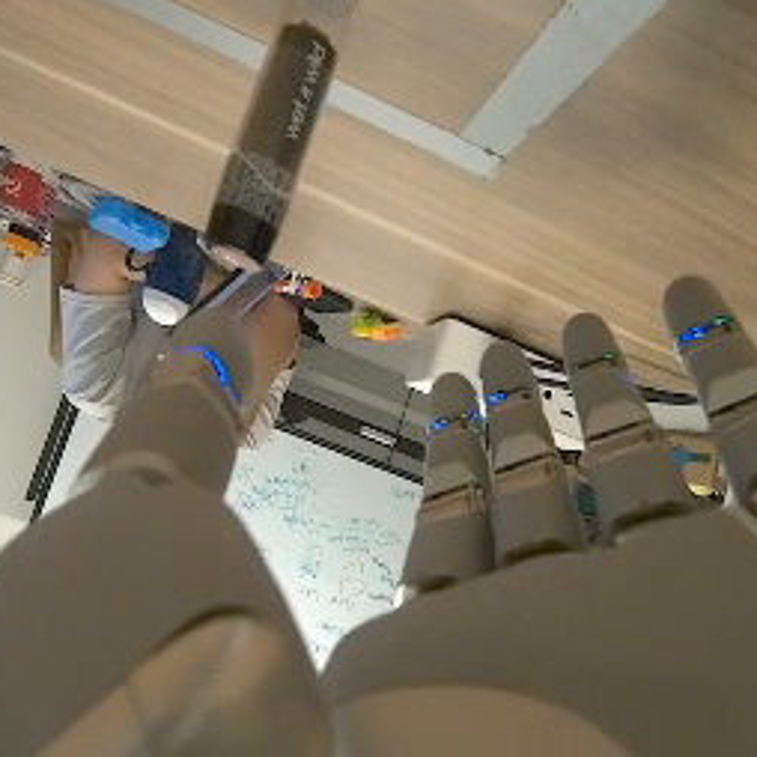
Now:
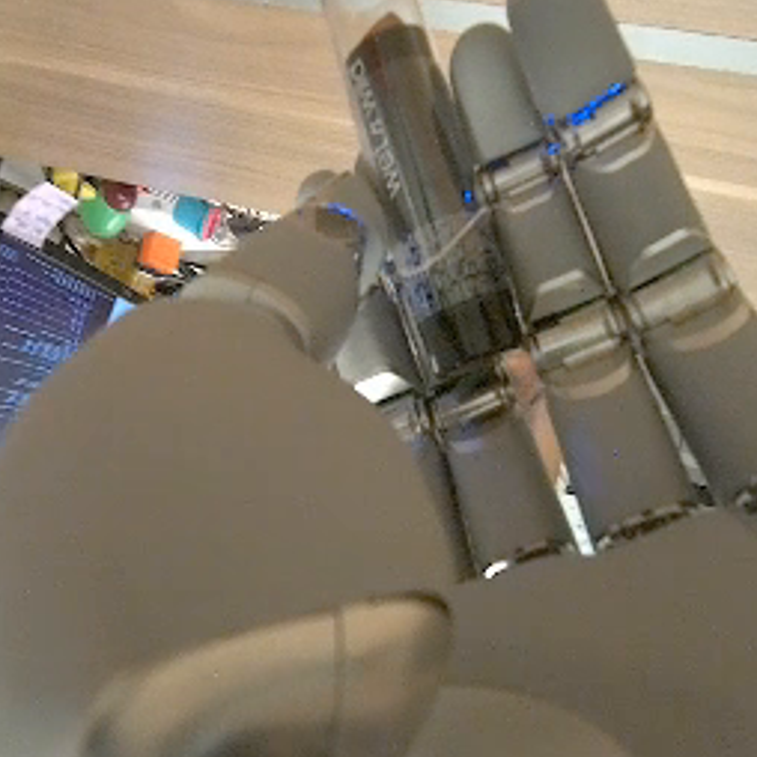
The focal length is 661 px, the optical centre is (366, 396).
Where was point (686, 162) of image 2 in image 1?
[198, 122]
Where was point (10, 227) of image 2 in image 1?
out of view
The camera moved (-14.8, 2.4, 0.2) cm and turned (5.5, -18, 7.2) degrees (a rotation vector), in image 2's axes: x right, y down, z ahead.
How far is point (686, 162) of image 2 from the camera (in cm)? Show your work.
In image 1: (198, 122)
Lens distortion: small, but non-square pixels can throw off triangulation
Depth ≈ 32.5 cm
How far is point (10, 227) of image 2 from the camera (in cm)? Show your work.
In image 1: out of view, so can't triangulate
Depth ≈ 77.0 cm
